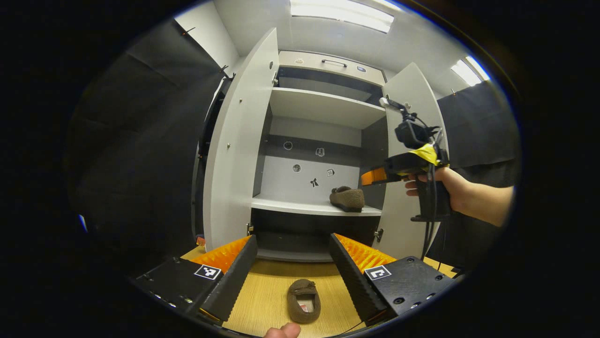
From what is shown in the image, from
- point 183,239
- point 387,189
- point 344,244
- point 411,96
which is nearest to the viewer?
point 344,244

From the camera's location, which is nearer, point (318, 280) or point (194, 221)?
point (318, 280)

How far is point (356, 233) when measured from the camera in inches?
24.27

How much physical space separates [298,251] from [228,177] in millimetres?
407

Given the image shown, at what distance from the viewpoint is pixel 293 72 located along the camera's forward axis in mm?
527

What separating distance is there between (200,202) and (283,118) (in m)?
0.881

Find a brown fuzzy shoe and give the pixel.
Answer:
(347,198)

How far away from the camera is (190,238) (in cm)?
78.2

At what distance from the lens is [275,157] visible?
738 mm

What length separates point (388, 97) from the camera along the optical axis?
0.459 metres

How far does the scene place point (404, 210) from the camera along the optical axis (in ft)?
1.145

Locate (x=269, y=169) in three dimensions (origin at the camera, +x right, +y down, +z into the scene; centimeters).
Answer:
(-14.4, -0.9, 73.8)

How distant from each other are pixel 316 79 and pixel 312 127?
28.6 centimetres

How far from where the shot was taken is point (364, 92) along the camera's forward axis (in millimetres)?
590

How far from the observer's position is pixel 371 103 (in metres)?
0.624

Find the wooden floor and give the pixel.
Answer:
(272, 300)

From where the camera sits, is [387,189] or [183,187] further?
[183,187]

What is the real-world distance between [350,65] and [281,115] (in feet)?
1.525

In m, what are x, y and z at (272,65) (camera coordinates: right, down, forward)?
(-0.088, -0.403, 0.385)
